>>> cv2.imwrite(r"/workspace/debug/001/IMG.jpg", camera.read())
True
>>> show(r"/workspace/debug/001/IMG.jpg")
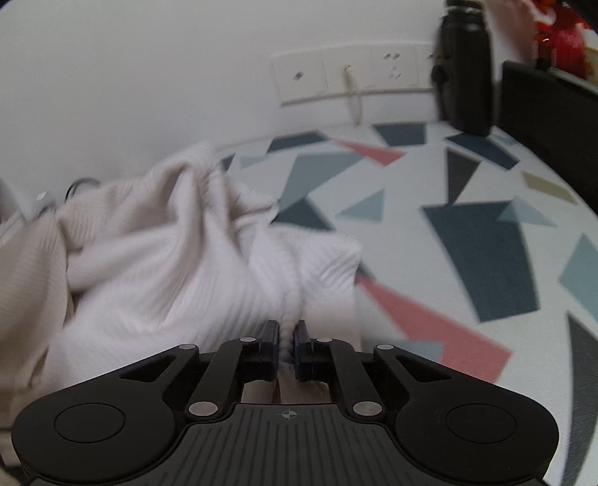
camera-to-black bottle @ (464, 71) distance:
30.4cm.
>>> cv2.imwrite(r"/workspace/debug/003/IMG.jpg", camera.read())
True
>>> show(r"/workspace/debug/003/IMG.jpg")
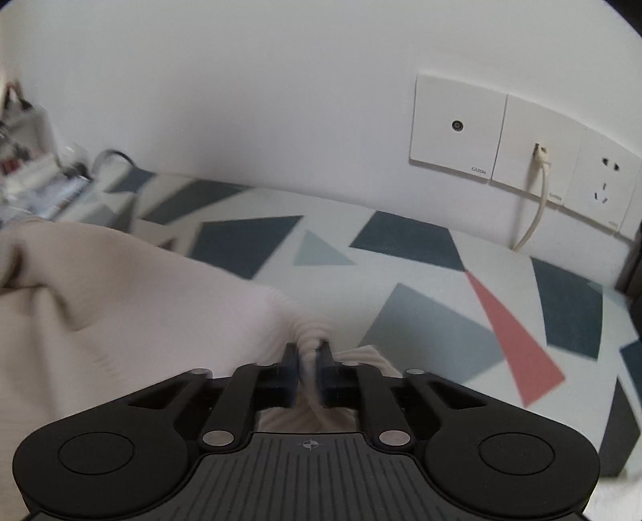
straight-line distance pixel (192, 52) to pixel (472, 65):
32.1cm.
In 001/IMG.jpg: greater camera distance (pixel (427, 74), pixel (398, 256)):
Pixel (427, 74).
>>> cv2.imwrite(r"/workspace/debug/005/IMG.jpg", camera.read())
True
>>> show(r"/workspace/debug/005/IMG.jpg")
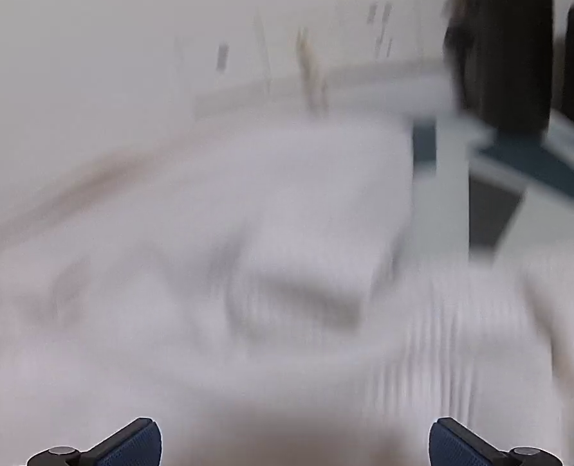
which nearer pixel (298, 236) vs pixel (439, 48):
Pixel (298, 236).
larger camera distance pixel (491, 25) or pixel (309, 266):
Pixel (491, 25).
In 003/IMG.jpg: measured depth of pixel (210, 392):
8.2cm.
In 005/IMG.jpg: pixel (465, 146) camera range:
46.6cm.
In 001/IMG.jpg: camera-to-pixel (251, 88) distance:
43.4cm.
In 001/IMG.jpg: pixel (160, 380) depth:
6.6cm.
